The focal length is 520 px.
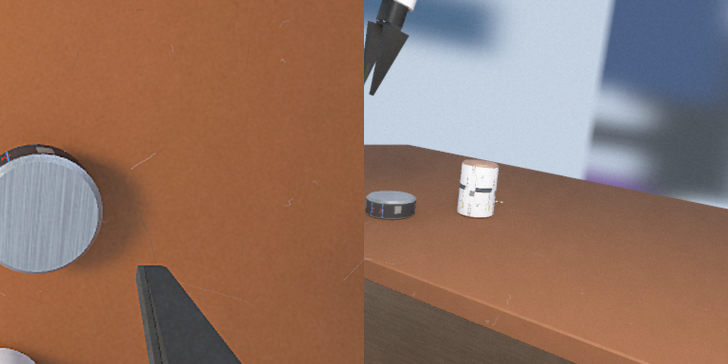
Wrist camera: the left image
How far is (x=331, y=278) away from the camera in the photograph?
487 mm

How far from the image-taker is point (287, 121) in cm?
41.2

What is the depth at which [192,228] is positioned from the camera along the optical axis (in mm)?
407

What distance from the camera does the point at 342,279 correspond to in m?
0.494

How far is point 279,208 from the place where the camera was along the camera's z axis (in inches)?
17.11

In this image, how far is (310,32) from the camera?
1.301ft

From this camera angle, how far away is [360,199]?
1.543 ft

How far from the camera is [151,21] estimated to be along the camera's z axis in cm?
34.4
